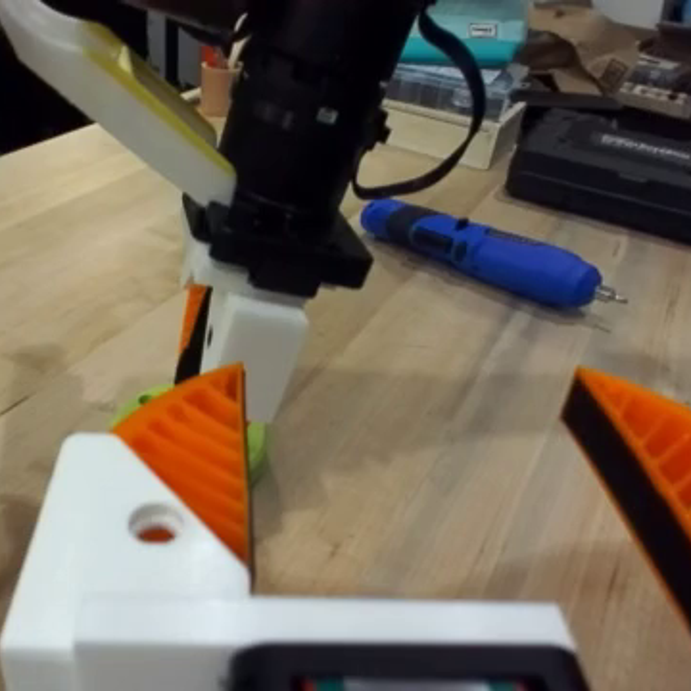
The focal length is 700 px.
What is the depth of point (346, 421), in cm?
43.6
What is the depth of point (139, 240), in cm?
61.3
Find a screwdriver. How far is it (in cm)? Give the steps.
Position in the image: (513, 262)
Endpoints: (364, 213), (624, 300)
Apparent span = √((624 - 364)² + (300 - 213)²) = 274 px
Real span ≈ 23.2 cm
Depth = focal length × real span / apparent span = 700 × 23.2 / 274 = 59.3 cm
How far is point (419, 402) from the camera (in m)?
0.457
